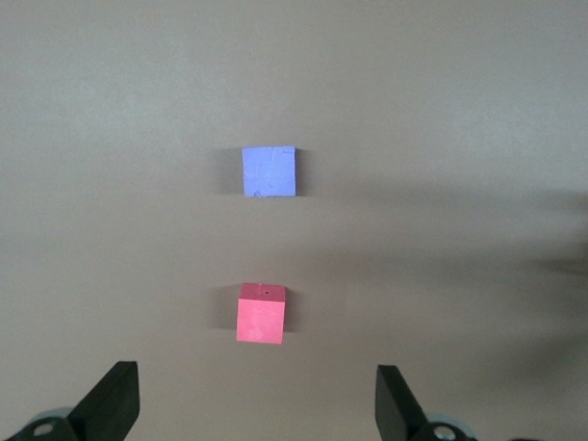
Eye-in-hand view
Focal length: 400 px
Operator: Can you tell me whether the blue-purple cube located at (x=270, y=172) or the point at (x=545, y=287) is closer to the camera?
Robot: blue-purple cube located at (x=270, y=172)
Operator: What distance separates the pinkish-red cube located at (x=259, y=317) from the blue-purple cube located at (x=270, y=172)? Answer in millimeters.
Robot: 186
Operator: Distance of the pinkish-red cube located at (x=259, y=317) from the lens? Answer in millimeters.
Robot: 514
